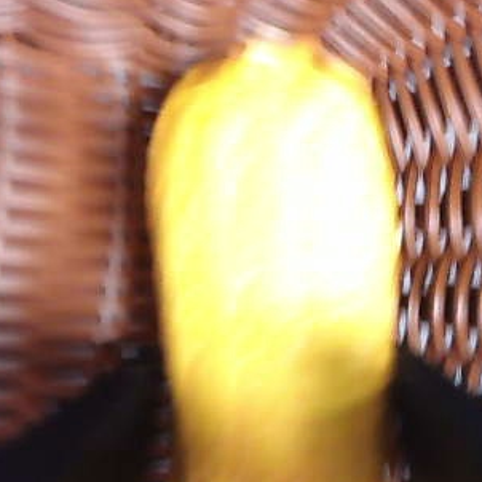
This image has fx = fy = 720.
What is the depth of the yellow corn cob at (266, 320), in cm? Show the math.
Actual size ≈ 3.8 cm
Edges: (160, 320), (395, 320)
Size in the image = 395 - 160 = 235 px
Depth = focal length · actual size / size in the image = 720 · 3.8 / 235 = 11.6 cm
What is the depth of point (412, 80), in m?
0.16
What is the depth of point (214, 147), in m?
0.11
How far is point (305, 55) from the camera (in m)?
0.12
